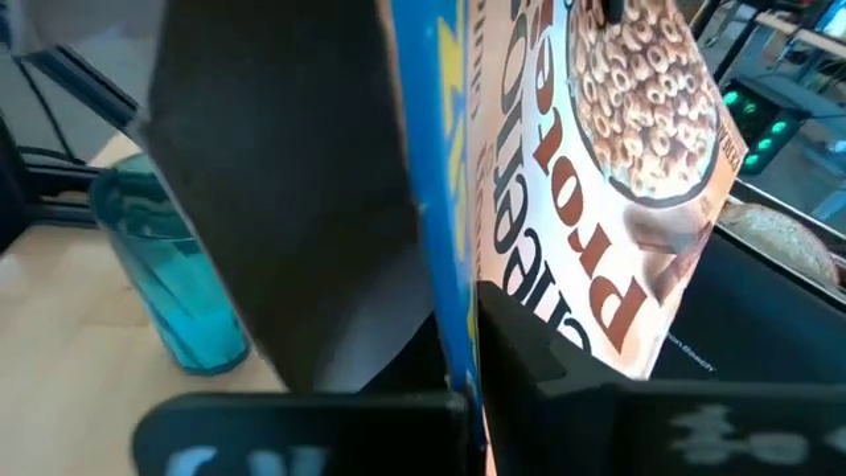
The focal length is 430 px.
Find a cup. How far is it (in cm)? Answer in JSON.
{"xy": [172, 286], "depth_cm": 26.4}
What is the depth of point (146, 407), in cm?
30.6
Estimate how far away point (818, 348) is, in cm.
25.2
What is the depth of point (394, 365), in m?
0.066
